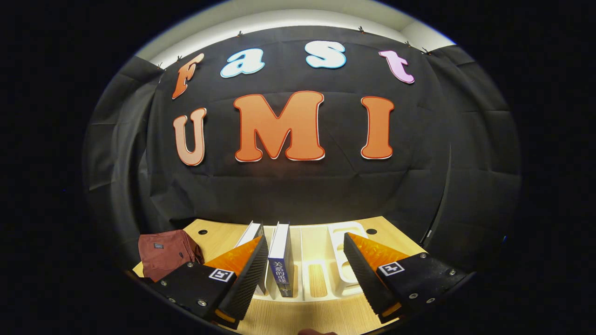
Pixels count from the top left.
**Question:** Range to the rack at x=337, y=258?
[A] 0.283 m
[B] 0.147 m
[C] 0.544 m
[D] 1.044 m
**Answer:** A

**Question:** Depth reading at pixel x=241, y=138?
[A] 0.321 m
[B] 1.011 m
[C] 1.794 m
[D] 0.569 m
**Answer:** D

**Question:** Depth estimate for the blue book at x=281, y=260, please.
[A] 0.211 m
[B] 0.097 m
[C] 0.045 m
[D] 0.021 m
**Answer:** A

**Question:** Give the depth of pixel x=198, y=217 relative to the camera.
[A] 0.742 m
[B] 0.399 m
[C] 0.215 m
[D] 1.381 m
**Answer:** A

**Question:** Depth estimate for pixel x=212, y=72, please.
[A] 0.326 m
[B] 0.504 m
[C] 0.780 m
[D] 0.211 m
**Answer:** B

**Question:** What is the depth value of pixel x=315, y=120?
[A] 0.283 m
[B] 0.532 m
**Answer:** B

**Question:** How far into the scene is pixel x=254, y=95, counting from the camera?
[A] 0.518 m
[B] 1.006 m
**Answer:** A

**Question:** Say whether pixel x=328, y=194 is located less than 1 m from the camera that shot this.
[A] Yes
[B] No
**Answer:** A

